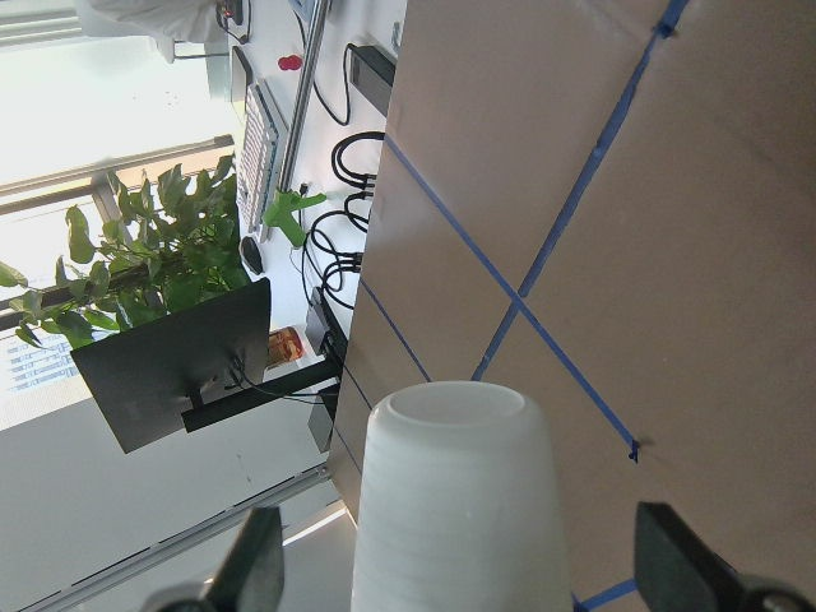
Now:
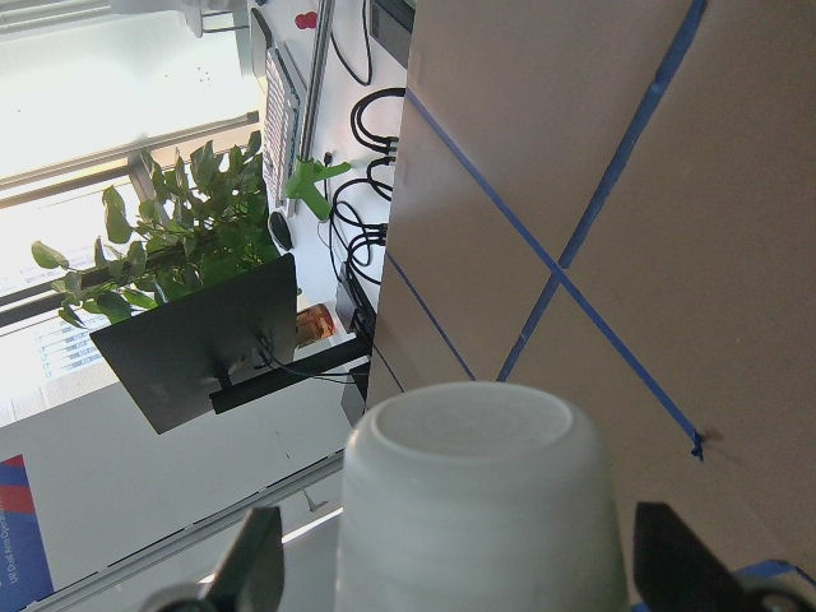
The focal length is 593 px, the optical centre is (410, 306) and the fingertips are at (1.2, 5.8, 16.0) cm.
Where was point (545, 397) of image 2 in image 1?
[506, 390]
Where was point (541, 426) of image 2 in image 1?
[503, 407]
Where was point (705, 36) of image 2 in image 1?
[635, 114]
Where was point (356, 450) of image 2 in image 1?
[377, 422]
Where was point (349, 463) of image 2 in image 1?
[373, 431]
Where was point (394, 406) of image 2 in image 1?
[400, 395]
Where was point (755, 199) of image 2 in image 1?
[675, 245]
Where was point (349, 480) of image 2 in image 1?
[373, 443]
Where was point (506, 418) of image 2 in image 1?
[479, 403]
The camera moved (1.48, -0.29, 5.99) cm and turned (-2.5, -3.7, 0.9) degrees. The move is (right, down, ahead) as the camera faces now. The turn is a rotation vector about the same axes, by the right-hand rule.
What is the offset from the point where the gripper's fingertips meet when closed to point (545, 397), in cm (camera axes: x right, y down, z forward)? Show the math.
Match in image 1: (506, 390)
Lens distortion: small
Without the rotation = (506, 390) rotated by (2.5, 3.7, -0.9) degrees = (546, 363)
Shift in y = 363 − 397 = -34 px
Pixels from centre = 363 − 306 = 57 px
Depth = (focal length × move down − pixels from centre × move ahead) / shift = (593 × (-0.29) − 57 × 5.99) / (-34) = (-171.97 − 341.43) / (-34) = -513.4 / (-34) = 15.1 cm
Right of the camera = (x − centre x) × depth / focal length = (545 − 410) × 15.1 / 593 = 3.4 cm
Down from the camera = (y − centre y) × depth / focal length = (397 − 306) × 15.1 / 593 = 2.3 cm
From the fingertips = (right, down, depth) − fingertips = (3.4, 2.3, 15.1) − (1.2, 5.8, 16.0) = (2.2, -3.5, -0.9) cm
Between the fingers? no
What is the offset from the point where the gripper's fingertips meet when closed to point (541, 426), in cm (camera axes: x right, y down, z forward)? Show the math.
Match in image 1: (503, 407)
Lens distortion: small
Without the rotation = (503, 407) rotated by (2.5, 3.7, -0.9) degrees = (543, 380)
Shift in y = 380 − 426 = -46 px
Pixels from centre = 380 − 306 = 74 px
Depth = (focal length × move down − pixels from centre × move ahead) / shift = (593 × (-0.29) − 74 × 5.99) / (-46) = (-171.97 − 443.26) / (-46) = -615.23 / (-46) = 13.4 cm
Right of the camera = (x − centre x) × depth / focal length = (541 − 410) × 13.4 / 593 = 3.0 cm
Down from the camera = (y − centre y) × depth / focal length = (426 − 306) × 13.4 / 593 = 2.7 cm
From the fingertips = (right, down, depth) − fingertips = (3.0, 2.7, 13.4) − (1.2, 5.8, 16.0) = (1.8, -3.1, -2.6) cm
Between the fingers? no
